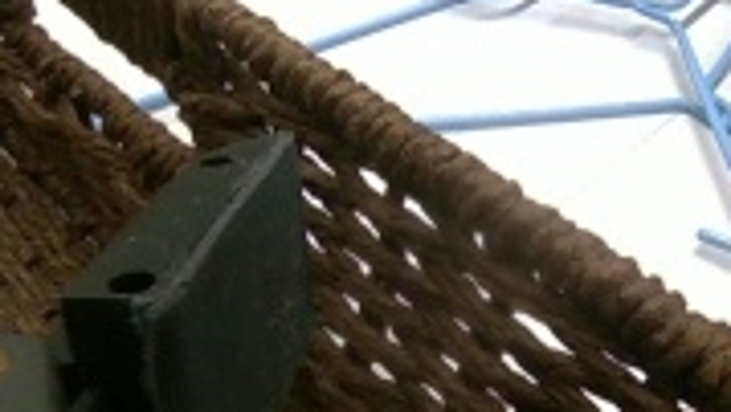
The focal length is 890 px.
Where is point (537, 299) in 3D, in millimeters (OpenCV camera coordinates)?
(27, 14, 134)

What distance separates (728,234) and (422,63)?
0.434 feet

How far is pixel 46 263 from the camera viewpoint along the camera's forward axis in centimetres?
27.1

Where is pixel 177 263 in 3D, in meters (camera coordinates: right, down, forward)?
(-0.016, 0.005, 0.082)

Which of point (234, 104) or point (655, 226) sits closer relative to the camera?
point (234, 104)

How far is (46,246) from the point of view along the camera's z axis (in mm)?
275

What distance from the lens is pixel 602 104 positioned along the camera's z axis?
32.7cm

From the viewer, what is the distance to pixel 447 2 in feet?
1.212

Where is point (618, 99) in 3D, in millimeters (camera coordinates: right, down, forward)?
(96, -40, 329)

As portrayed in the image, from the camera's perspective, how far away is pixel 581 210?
0.288 meters

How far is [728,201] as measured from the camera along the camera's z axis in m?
0.291

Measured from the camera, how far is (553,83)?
33.5cm

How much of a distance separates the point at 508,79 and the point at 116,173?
0.525 feet

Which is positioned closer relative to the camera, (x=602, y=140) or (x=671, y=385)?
(x=671, y=385)

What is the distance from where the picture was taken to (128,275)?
0.267 feet

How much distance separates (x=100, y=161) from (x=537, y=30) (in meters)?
0.192

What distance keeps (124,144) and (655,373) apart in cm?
15.1

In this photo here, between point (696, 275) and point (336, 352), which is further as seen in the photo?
point (696, 275)

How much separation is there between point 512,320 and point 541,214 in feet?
0.071

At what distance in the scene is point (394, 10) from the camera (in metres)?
0.367

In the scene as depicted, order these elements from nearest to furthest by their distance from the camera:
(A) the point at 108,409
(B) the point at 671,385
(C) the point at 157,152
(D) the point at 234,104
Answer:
(A) the point at 108,409 < (B) the point at 671,385 < (D) the point at 234,104 < (C) the point at 157,152

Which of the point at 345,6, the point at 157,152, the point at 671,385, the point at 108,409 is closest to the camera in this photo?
the point at 108,409
